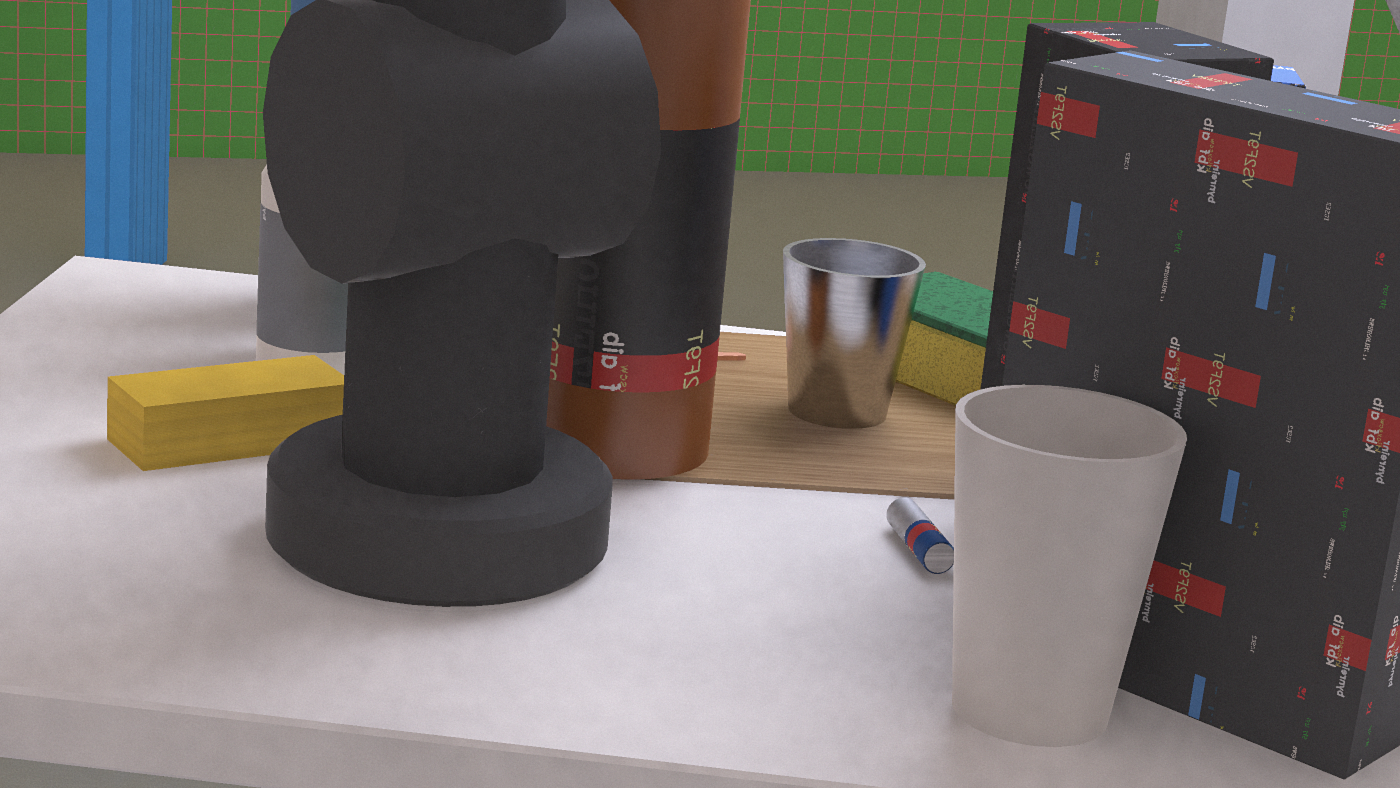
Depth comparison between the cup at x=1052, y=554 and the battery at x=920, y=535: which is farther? the battery
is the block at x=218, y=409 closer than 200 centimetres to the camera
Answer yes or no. yes
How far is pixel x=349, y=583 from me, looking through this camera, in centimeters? 92.8 centimetres
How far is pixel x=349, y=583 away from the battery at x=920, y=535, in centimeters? 23.7 centimetres
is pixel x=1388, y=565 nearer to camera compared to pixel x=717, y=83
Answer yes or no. yes
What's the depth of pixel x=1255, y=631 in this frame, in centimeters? 86.9 centimetres
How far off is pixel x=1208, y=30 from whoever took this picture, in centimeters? 217.5 centimetres
